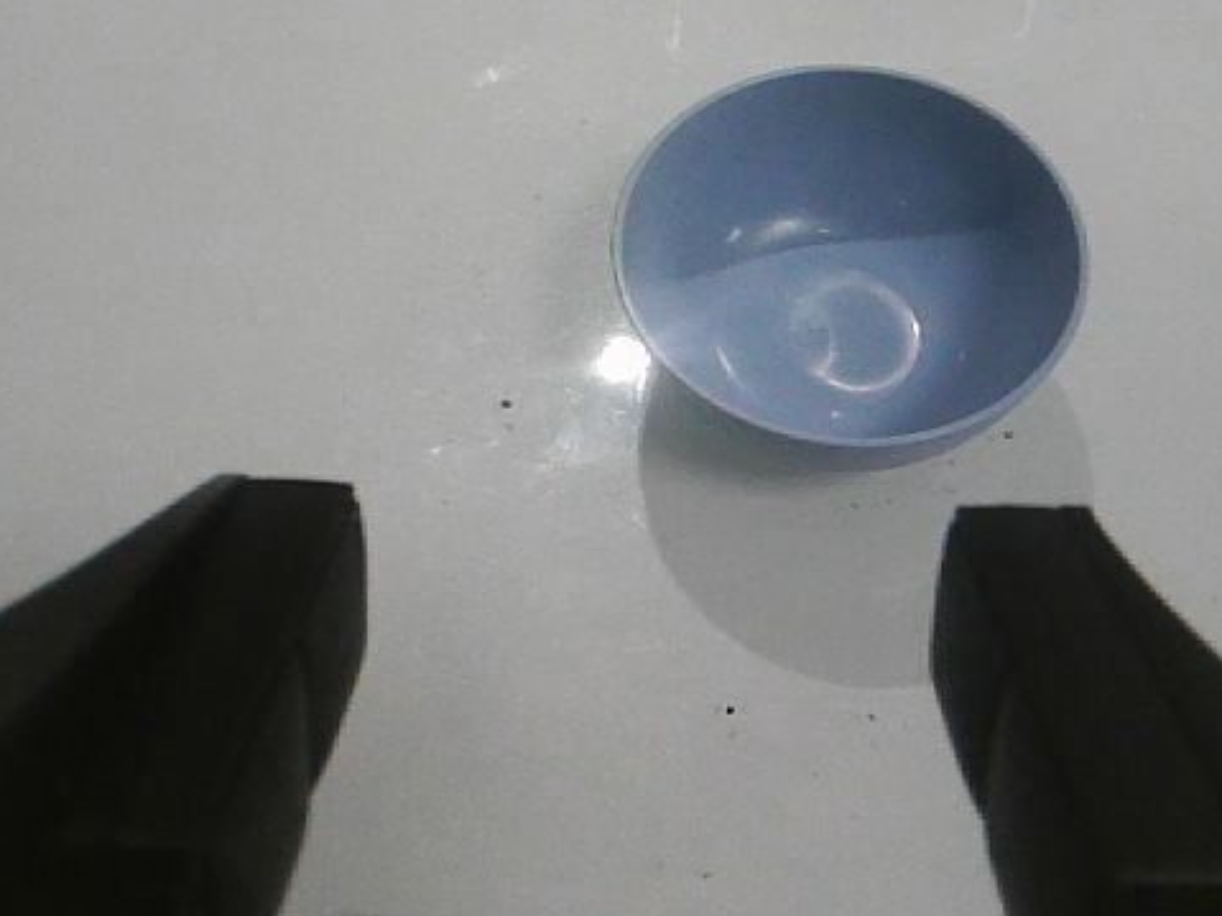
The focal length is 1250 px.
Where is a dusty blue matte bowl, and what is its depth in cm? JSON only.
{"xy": [850, 256], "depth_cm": 41.6}
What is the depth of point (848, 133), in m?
0.408
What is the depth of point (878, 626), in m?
0.352
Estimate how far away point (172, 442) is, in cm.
39.3
